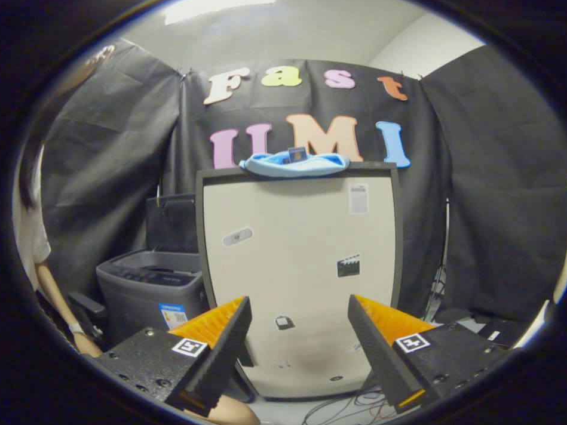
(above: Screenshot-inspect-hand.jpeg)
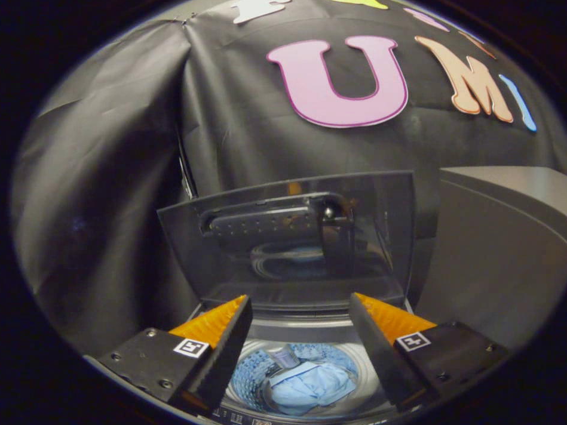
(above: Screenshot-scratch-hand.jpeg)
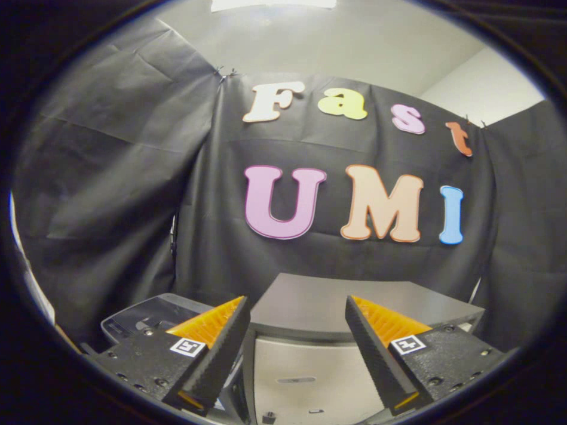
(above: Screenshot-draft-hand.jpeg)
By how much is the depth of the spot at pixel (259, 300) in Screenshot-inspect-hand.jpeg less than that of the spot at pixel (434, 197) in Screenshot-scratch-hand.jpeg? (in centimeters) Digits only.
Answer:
4.8
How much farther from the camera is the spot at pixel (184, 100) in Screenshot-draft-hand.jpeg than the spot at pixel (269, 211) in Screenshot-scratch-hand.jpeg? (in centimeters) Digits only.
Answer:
42.0
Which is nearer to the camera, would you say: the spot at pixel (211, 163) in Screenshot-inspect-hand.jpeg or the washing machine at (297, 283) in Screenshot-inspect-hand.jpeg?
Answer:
washing machine at (297, 283) in Screenshot-inspect-hand.jpeg
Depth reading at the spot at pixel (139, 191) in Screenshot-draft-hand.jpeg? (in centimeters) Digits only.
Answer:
52.7
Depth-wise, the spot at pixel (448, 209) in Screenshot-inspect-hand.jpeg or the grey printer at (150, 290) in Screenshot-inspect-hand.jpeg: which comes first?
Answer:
grey printer at (150, 290) in Screenshot-inspect-hand.jpeg
